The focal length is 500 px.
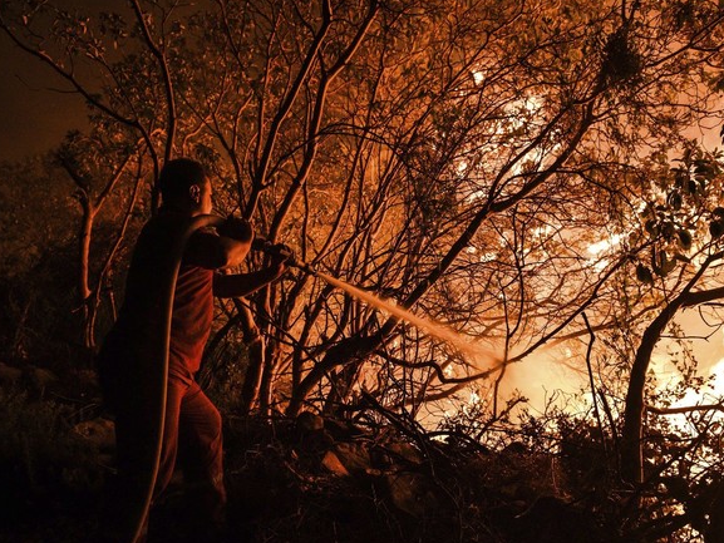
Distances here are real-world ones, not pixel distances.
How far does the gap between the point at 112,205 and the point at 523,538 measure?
1352cm

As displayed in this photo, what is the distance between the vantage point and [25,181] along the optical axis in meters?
23.6

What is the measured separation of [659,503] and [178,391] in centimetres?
360

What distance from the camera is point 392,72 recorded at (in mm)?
7439

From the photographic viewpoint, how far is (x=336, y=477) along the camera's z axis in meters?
3.93

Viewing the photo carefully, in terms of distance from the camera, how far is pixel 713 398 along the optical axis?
196 inches

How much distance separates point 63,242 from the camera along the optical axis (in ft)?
51.0

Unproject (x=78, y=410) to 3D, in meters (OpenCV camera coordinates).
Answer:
(-2.75, 1.36, 5.21)

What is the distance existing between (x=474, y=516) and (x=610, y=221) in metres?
3.45

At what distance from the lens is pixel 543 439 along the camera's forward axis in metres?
4.74

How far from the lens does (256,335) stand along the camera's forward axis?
18.3 feet

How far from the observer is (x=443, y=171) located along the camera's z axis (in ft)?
17.6

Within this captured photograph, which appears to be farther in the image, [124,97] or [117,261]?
[117,261]

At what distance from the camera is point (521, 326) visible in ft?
24.8

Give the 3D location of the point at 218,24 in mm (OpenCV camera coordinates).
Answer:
(-2087, -3662, 7655)

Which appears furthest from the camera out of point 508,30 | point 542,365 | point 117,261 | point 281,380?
point 117,261

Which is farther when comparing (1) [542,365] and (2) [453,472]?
(1) [542,365]

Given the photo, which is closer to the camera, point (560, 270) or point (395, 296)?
point (395, 296)

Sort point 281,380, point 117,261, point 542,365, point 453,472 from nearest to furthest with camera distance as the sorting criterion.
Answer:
point 453,472, point 281,380, point 542,365, point 117,261

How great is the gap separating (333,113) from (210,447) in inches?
258

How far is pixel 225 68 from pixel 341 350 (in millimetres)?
4876

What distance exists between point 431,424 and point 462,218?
247 centimetres

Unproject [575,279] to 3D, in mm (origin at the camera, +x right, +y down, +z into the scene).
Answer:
(2992, 105, 6797)
